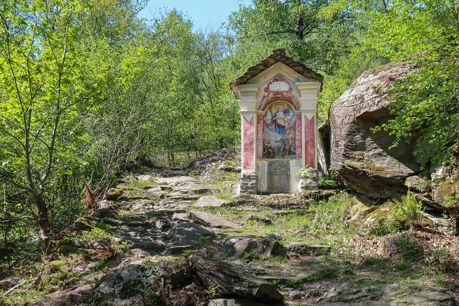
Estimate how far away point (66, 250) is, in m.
5.42
